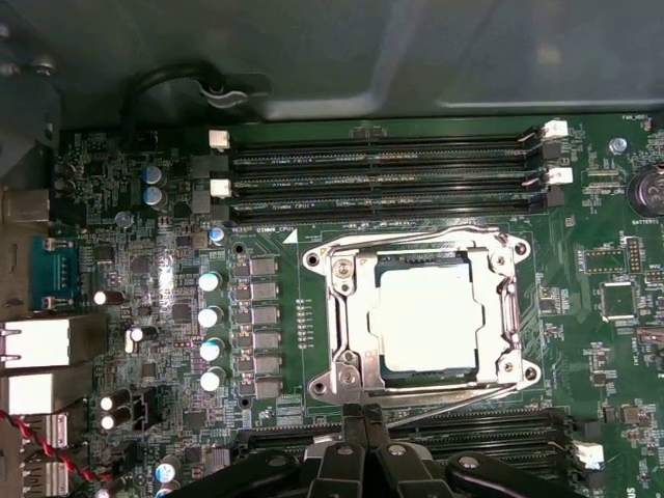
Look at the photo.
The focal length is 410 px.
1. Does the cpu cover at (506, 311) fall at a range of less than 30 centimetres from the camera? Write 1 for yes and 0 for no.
1
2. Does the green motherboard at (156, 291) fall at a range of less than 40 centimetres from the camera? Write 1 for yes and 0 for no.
1
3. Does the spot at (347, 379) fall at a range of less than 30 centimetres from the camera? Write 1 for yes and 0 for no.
1
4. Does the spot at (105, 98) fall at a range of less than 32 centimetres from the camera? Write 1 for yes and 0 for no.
1
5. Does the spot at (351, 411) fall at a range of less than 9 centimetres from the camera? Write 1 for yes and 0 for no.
0
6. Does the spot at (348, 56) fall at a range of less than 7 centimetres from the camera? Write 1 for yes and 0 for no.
0
